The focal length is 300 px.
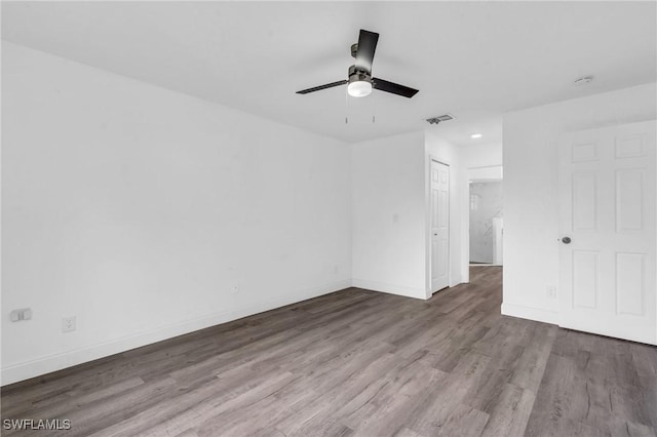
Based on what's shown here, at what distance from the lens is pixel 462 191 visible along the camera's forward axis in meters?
5.62

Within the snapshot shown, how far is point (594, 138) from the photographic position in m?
3.16

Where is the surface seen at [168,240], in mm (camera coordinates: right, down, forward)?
(-1680, 232, 3135)

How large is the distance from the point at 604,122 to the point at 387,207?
281 cm

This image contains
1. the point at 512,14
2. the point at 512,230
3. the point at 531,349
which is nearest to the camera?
the point at 512,14

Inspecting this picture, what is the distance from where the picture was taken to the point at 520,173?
372 cm

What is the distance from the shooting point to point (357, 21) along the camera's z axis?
2014 millimetres

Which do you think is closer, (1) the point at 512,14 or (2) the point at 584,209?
(1) the point at 512,14

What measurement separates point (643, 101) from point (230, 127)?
445 cm

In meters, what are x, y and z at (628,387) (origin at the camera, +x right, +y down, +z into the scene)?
(2.24, 1.26, 2.22)

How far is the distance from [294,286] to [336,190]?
5.94ft

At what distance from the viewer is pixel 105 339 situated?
107 inches

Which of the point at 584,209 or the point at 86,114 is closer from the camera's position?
the point at 86,114

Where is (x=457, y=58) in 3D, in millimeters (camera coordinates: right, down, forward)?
(1086, -1345, 2510)

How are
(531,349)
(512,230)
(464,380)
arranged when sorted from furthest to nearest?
(512,230)
(531,349)
(464,380)

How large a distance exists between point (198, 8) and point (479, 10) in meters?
1.81

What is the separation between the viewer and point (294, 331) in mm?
3316

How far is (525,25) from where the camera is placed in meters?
2.05

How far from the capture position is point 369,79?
2.16m

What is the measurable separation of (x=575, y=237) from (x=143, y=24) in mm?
4474

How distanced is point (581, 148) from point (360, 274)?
3509mm

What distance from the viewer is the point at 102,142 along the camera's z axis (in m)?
2.72

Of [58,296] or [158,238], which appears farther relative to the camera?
[158,238]
